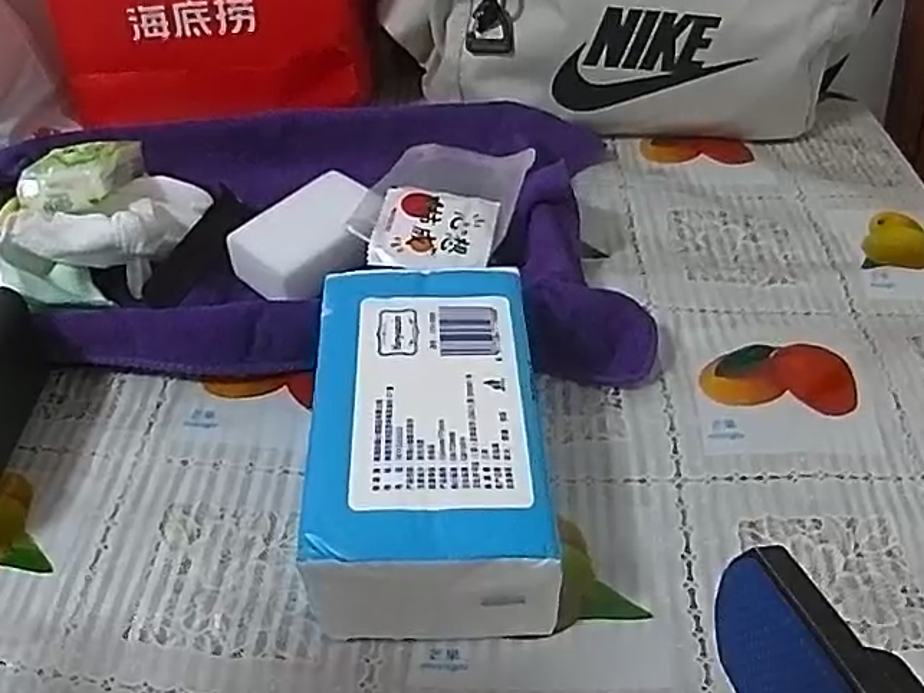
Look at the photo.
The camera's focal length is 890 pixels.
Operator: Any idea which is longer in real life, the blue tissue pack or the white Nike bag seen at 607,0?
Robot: The white Nike bag
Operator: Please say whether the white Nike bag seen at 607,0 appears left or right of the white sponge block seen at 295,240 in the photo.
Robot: Right
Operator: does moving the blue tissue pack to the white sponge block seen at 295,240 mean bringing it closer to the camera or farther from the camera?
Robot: Farther
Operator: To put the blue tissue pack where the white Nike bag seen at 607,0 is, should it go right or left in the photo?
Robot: Right
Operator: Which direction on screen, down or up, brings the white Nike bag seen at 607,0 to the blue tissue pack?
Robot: Down
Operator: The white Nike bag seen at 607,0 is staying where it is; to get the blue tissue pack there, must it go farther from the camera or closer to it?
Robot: Farther
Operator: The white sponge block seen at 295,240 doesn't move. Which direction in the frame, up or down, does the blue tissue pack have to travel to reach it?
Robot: Up
